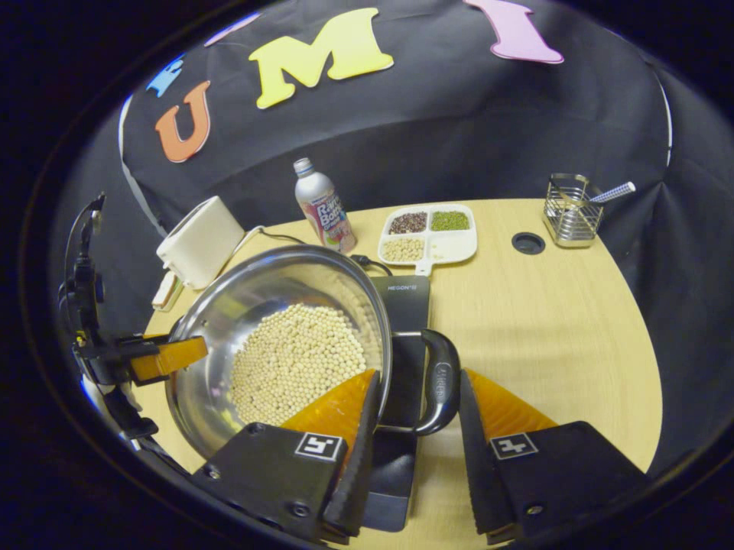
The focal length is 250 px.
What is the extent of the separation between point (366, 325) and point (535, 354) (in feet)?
0.590

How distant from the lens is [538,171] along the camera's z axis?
42.5 centimetres

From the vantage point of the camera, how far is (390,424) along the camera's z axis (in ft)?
0.538

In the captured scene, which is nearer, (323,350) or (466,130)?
(323,350)

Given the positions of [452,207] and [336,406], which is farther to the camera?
[452,207]

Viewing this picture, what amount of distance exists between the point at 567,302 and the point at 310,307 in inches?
11.92

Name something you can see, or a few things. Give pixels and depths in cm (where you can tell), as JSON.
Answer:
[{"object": "pot", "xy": [244, 302], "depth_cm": 27.2}, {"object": "wire holder", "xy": [573, 210]}]

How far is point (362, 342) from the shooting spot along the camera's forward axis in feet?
0.688

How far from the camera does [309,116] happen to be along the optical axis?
0.472 meters

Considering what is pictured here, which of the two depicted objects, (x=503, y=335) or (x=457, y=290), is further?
(x=457, y=290)

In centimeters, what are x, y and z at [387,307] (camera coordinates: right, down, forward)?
(2.1, 4.0, 26.6)

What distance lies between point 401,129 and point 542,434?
0.593m

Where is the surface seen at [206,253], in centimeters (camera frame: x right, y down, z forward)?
(-40.8, -6.0, 52.0)

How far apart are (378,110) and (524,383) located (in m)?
0.610

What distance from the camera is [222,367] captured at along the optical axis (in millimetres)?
239

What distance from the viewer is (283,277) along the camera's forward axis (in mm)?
262

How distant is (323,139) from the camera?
514 millimetres

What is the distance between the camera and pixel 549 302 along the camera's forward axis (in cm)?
23.5
